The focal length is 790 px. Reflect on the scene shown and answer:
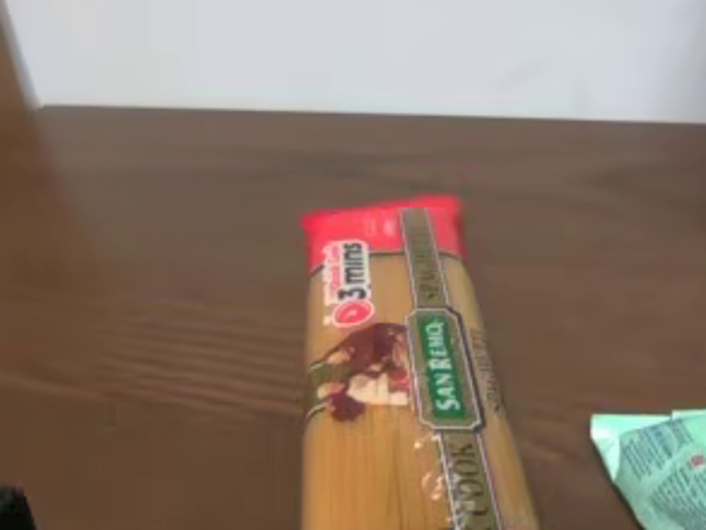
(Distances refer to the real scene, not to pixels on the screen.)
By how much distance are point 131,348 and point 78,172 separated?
0.251 metres

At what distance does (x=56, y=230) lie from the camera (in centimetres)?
54.6

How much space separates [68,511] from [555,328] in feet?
0.779

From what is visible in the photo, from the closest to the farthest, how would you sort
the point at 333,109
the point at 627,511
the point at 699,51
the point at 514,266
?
1. the point at 627,511
2. the point at 514,266
3. the point at 699,51
4. the point at 333,109

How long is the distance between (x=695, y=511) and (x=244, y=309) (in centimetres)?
26.4

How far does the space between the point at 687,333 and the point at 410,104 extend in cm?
33.5

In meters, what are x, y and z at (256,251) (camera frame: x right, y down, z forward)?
(-0.058, -0.008, 0.490)

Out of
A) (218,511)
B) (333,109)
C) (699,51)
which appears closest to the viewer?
(218,511)

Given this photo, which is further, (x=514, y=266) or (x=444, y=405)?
(x=514, y=266)

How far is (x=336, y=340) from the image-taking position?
35.3 centimetres

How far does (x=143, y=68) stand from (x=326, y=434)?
49.3 centimetres

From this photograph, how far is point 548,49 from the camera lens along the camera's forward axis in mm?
581

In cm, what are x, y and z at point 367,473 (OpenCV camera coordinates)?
(0.6, 7.5, 28.5)

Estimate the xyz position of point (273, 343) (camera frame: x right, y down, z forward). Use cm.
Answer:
(-4.0, 4.1, 41.1)

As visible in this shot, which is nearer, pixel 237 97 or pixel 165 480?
pixel 165 480

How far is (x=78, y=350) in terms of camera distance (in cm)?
42.7

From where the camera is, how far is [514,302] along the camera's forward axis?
413mm

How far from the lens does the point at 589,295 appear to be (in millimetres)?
411

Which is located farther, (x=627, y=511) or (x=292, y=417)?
(x=292, y=417)

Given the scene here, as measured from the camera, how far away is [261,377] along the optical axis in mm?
388

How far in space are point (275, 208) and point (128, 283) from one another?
0.366 ft

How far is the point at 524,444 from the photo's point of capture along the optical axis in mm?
329

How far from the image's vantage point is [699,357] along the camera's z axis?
0.358 m
